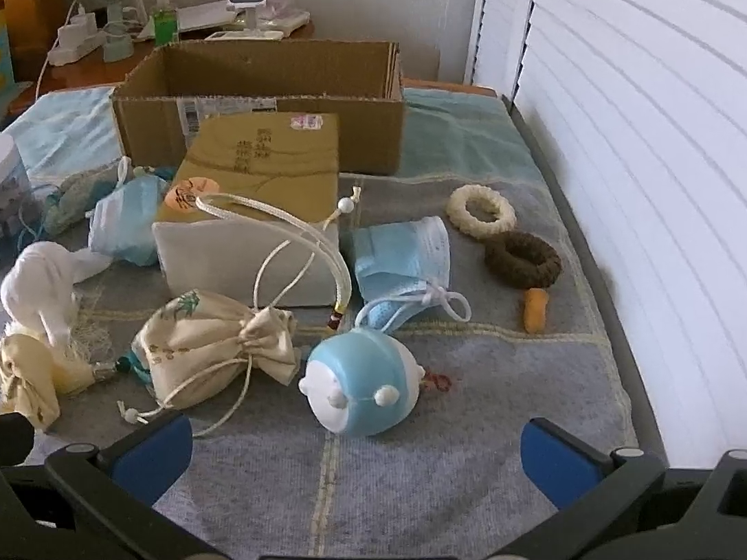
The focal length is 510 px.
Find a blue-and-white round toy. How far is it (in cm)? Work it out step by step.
Position in the image: (363, 387)
Opposite edges: (315, 415), (406, 347)
Size in pixels = sqrt((406 - 315)^2 + (415 - 347)^2) = 114 px
Actual size: about 4.7 cm
Depth = focal length * actual size / size in pixels = 510 * 4.7 / 114 = 21.0 cm
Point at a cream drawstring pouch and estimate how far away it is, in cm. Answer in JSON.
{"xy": [212, 345], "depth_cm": 22.2}
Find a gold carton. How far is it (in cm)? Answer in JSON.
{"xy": [253, 194], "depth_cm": 25.7}
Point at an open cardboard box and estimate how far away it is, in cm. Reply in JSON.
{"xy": [266, 105], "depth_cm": 34.4}
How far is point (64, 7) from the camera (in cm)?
83.5
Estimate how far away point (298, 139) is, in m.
0.302
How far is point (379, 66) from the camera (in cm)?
44.4
